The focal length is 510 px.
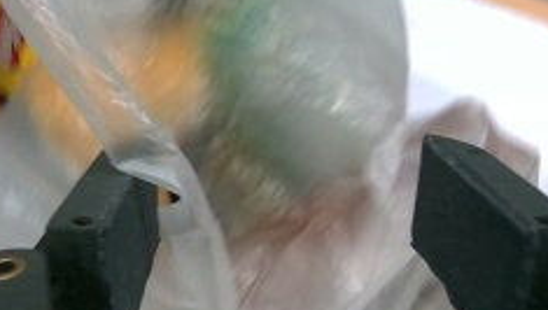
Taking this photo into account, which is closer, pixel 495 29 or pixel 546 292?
pixel 546 292

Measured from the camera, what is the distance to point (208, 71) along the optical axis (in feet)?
0.520

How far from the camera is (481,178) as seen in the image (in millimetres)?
86

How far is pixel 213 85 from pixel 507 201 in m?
0.101

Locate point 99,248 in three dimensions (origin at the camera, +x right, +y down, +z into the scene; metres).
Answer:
(-0.024, 0.013, 0.069)

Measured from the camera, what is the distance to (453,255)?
9.2cm

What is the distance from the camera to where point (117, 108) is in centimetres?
9.0

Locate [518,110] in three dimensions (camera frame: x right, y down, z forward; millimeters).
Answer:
(171, -31, 364)

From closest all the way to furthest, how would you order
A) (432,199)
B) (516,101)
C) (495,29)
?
(432,199)
(516,101)
(495,29)

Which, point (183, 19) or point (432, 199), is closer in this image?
point (432, 199)

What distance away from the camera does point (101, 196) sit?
0.257 ft

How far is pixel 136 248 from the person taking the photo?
0.086m

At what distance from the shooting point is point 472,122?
22.9 centimetres

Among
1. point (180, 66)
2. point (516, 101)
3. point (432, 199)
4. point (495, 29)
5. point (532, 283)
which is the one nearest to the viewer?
point (532, 283)

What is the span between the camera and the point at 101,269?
7.0 cm

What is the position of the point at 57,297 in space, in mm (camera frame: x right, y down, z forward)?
(-30, 20, 70)

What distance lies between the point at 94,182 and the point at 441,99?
33.0 centimetres

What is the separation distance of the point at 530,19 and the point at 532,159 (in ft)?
0.932

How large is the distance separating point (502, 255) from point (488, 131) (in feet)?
0.550

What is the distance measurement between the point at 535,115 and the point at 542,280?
0.323 m

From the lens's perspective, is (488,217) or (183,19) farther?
(183,19)

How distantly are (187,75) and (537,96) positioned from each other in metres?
0.310

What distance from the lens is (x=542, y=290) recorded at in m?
0.074
